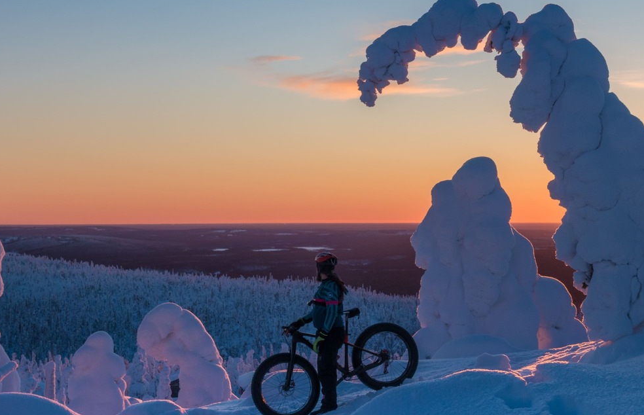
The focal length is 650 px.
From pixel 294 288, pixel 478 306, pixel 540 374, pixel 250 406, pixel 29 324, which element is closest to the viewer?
pixel 540 374

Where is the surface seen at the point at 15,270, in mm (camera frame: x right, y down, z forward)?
(-24288, 4954, 51226)

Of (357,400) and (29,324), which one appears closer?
(357,400)

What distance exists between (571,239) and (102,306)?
1393 inches

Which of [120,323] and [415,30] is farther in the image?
[120,323]

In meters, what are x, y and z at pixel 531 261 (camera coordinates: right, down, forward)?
(4.52, 1.17, 14.19)

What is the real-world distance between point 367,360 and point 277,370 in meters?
1.18

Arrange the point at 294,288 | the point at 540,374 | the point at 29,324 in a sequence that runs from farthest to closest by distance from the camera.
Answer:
the point at 294,288
the point at 29,324
the point at 540,374

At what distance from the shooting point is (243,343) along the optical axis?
33.9m

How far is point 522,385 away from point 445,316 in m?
7.07

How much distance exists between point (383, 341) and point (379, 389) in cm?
61

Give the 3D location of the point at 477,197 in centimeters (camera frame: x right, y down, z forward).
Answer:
(332, -22, 1399)

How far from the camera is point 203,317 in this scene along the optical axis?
38507 millimetres

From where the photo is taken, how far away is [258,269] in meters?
72.3

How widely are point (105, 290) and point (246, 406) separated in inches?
1487

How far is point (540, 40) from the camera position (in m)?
10.2

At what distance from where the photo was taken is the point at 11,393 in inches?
281

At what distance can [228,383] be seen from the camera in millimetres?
14739

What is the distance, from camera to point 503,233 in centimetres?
1359

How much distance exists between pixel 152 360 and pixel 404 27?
1891cm

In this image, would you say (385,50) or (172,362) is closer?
(385,50)

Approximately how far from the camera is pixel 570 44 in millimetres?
10353

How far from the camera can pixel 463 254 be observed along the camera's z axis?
14034 mm
